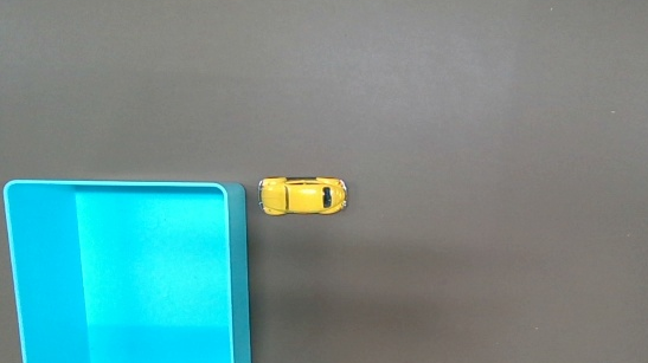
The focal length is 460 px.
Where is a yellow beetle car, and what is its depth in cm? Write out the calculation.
Location: (282, 196)
Edges: (258, 196), (346, 196)
Apparent span = 346 - 258 = 88 px
Actual span ≈ 11.0 cm
Distance = focal length * actual span / apparent span = 460 * 11.0 / 88 = 57.5 cm
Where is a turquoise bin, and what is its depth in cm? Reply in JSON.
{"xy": [130, 268], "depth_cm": 60.7}
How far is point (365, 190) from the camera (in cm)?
59.7
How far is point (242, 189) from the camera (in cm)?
57.4
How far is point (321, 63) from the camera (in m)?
0.570
